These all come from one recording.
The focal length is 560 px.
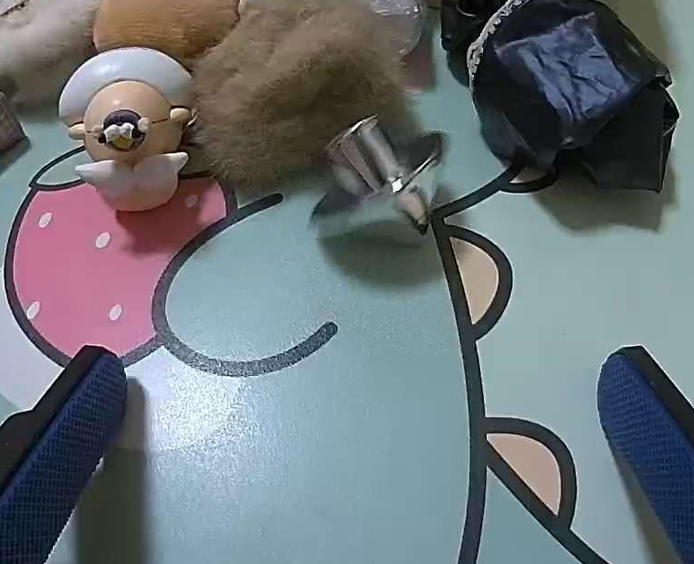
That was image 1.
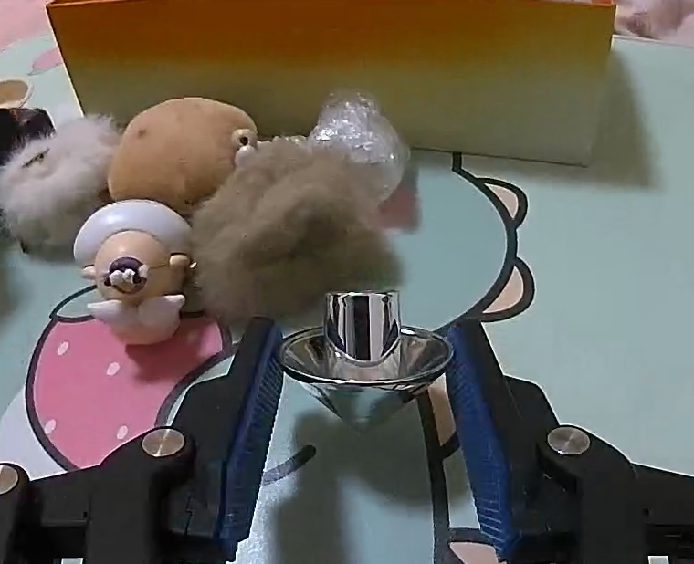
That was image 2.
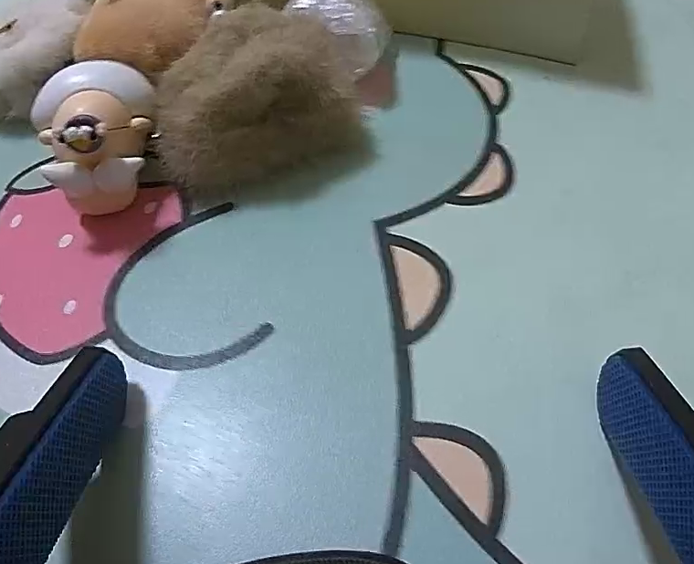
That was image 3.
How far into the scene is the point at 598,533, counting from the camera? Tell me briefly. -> Looks like 9.8 centimetres.
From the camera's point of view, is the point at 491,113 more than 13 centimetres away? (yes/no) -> yes
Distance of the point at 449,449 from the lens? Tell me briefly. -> Around 11.1 centimetres.
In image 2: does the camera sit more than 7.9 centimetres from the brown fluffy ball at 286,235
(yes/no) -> yes
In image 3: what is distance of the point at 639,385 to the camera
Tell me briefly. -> Roughly 9.4 centimetres.
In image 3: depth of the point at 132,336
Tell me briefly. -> Depth: 12.6 centimetres.
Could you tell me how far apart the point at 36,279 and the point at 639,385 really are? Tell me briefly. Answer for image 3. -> Estimated: 14.4 centimetres.
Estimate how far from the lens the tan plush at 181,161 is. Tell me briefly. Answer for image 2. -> 18.0 centimetres, roughly.
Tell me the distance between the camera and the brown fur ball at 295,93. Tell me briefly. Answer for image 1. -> 12.5 centimetres or so.
